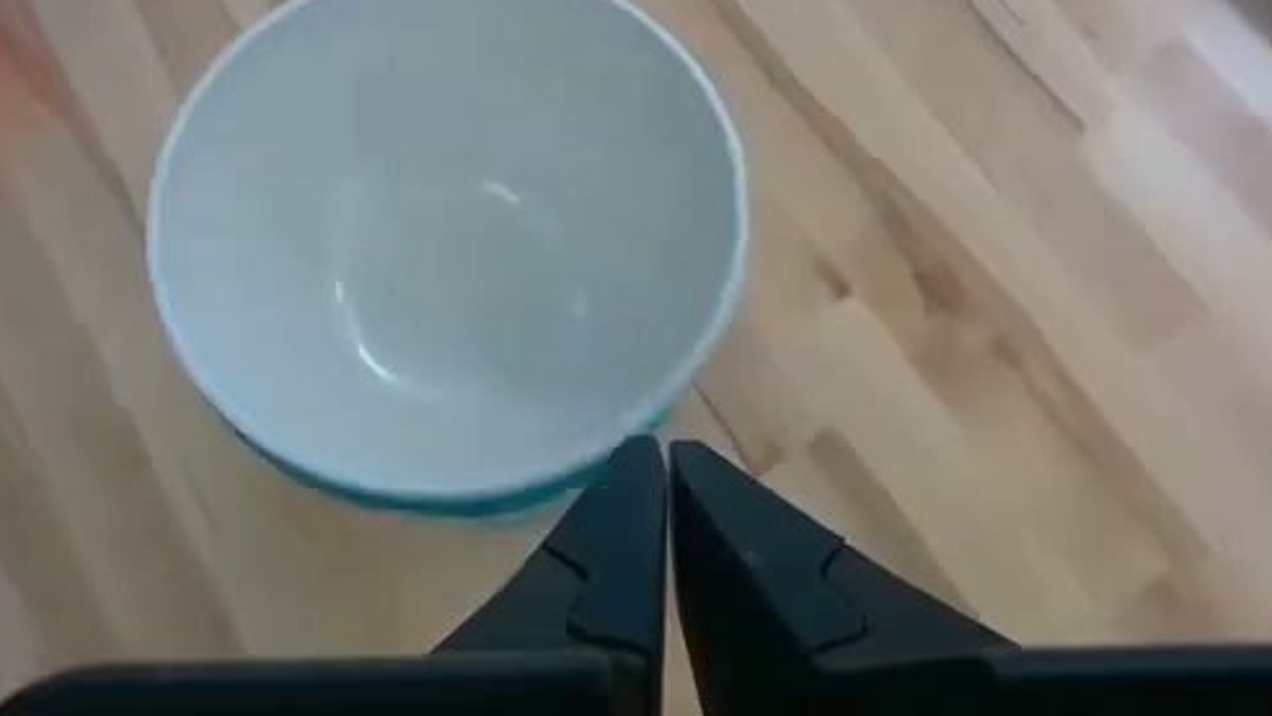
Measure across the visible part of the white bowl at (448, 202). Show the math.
True size ≈ 14.9 cm
Edge pixels: (217, 410), (679, 44)
Apparent size = √((679 - 217)² + (410 - 44)²) = 589 px
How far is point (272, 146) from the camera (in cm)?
23.6
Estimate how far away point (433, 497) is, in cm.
19.2
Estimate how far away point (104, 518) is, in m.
0.37
